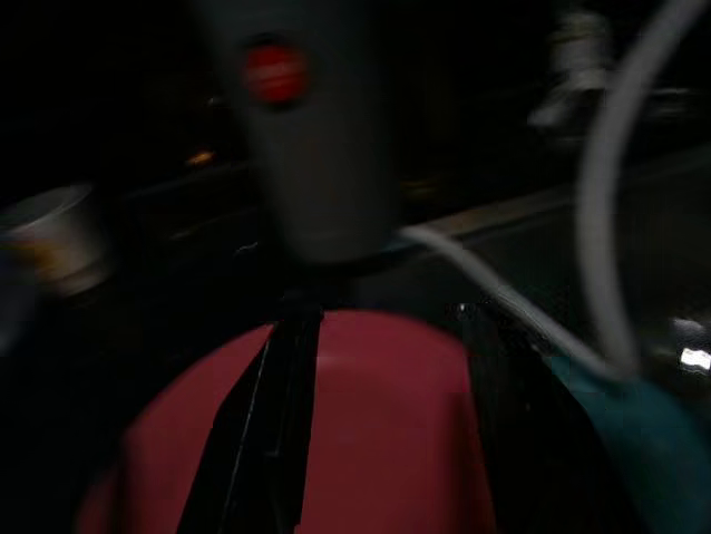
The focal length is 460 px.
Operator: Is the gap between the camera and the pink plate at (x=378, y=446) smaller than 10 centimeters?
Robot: Nope.
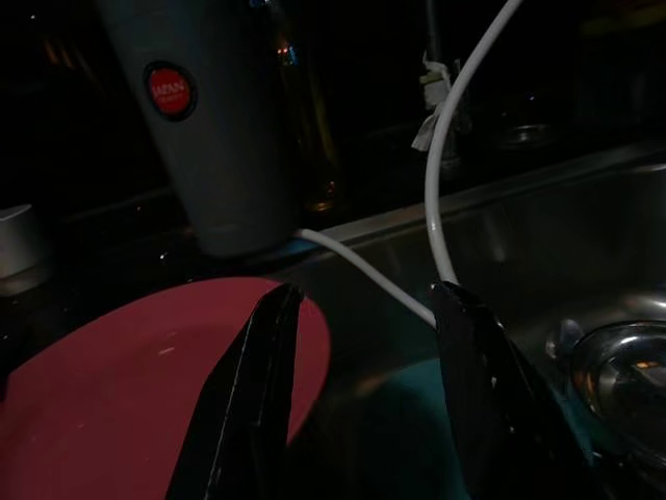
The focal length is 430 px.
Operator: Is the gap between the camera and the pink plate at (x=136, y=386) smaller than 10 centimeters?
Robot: Nope.
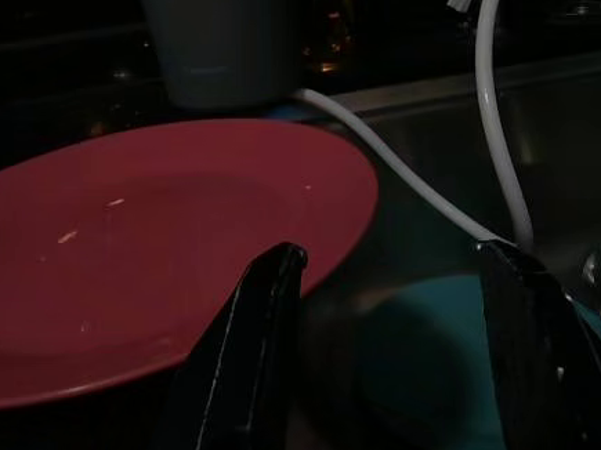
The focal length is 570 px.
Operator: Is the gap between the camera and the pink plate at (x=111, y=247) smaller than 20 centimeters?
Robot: Nope.
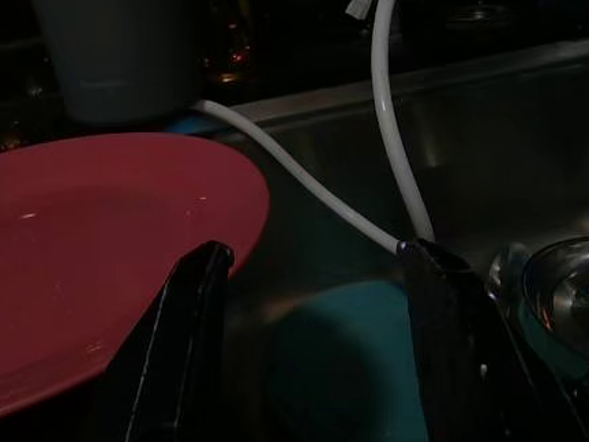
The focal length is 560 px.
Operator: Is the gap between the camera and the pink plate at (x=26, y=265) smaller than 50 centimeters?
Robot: Yep.
